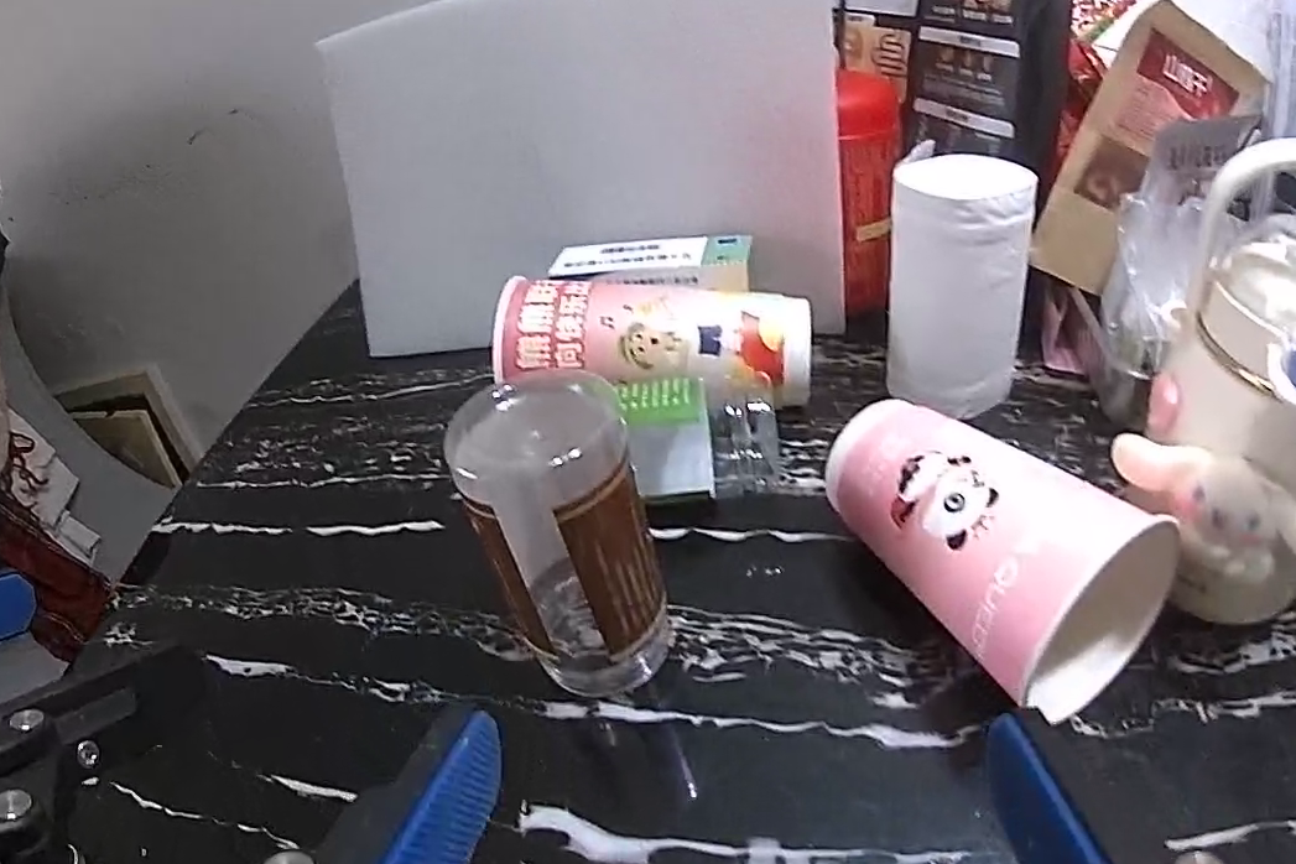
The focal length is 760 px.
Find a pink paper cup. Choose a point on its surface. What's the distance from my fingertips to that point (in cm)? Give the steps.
Where the fingertips would meet: at (747, 716), depth: about 12.9 cm
Pink paper cup: at (1039, 570), depth: about 23.1 cm
Forward = object depth - fingertip depth = 23.1 - 12.9 = 10.2 cm
Right of the fingertips: about 9.5 cm
Down from the fingertips: about -1.6 cm
Distance = sqrt(forward^2 + right^2 + down^2) = sqrt(10.2^2 + 9.5^2 + (-1.6)^2) = 14.0 cm
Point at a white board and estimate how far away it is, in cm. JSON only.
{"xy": [660, 94], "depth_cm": 39.5}
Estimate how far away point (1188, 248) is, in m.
0.286
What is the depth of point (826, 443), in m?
0.406
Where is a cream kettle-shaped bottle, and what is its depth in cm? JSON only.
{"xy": [1265, 419], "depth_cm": 21.9}
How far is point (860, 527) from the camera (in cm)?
31.4
